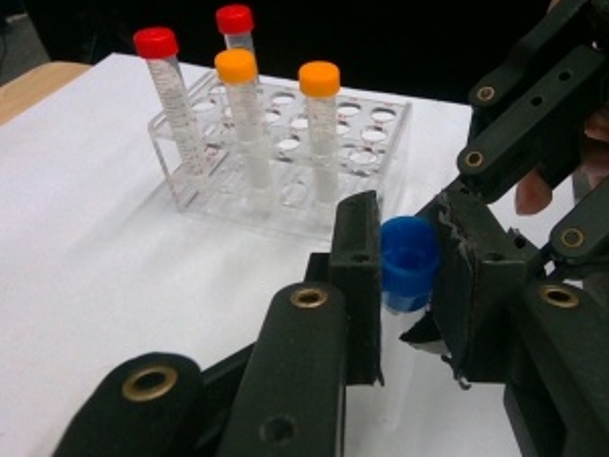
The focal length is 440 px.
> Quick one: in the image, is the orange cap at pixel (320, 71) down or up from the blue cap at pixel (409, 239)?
up
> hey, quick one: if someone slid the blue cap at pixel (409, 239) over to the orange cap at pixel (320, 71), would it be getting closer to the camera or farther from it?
farther
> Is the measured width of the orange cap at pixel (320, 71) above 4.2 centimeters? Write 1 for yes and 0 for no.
0
